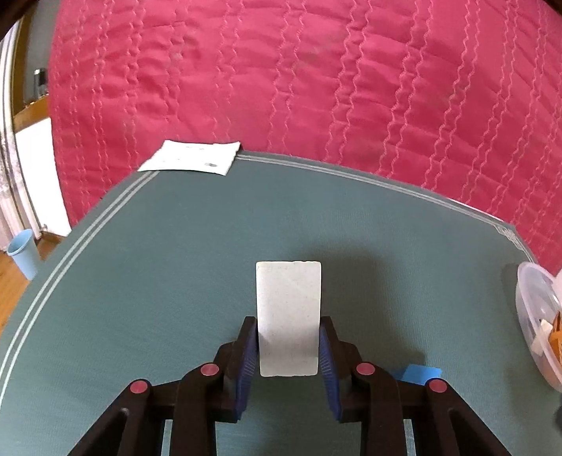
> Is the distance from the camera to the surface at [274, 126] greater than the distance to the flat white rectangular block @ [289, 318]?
Yes
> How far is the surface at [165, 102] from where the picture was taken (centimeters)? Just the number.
37.0
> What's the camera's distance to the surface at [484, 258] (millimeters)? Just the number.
264
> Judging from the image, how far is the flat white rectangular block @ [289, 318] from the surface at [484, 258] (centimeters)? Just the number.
33.7
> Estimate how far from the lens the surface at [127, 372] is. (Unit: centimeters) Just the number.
11.5
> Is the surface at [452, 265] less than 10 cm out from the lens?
No
